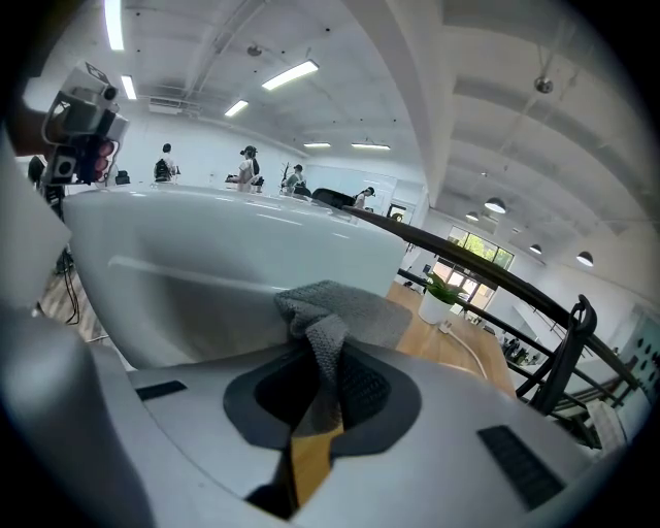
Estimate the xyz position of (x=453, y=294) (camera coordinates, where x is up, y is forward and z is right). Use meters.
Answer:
(-0.107, 0.430, 0.410)

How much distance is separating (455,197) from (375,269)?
743.0 cm

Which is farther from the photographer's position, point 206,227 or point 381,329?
point 381,329

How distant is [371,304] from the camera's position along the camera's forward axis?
10.9 cm

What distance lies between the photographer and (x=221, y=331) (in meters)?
0.096

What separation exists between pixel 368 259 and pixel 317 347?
0.213 feet

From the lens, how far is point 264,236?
0.087 m

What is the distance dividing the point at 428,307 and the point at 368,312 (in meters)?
0.482

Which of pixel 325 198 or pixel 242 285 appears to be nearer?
pixel 242 285

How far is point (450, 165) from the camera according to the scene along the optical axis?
3593 millimetres

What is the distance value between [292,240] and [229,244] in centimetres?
3.8

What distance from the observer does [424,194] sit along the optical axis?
4.098 metres

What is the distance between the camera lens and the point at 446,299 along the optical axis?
0.437m

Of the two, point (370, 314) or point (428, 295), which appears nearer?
point (370, 314)

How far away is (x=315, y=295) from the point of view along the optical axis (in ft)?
0.330

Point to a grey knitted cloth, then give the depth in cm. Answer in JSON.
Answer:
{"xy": [332, 310], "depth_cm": 10.3}

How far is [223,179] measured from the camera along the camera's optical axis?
413.6 centimetres

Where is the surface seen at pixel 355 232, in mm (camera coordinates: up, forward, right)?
(19, 97, 16)
